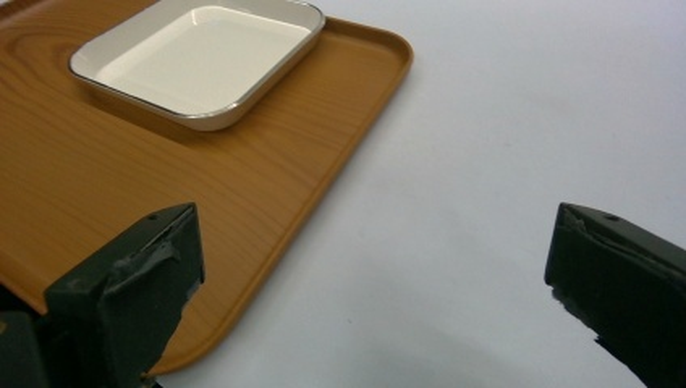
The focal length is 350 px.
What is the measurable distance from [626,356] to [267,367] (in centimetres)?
12.5

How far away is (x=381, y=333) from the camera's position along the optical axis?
15.4cm

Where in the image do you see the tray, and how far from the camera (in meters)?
(122,170), 0.214 meters

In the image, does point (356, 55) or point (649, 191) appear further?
point (356, 55)

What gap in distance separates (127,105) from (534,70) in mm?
295

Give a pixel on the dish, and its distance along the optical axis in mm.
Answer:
(203, 57), 278 mm

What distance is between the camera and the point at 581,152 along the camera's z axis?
0.686 feet

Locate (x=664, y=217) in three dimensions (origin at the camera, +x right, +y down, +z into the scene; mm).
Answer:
(168, 12, 182)

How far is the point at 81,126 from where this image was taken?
0.784ft

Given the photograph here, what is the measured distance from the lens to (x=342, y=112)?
9.20 inches

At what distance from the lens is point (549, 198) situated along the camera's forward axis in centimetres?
19.1

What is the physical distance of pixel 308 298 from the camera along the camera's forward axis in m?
0.164

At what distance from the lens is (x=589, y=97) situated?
23.6cm

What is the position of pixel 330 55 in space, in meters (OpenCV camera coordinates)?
(-0.009, -0.107, 0.271)

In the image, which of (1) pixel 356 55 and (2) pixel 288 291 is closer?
(2) pixel 288 291

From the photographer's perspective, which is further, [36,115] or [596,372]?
[36,115]

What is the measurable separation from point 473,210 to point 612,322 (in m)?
0.121

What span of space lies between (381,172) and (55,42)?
31.2 centimetres

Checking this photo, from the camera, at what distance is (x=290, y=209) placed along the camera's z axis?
191 millimetres
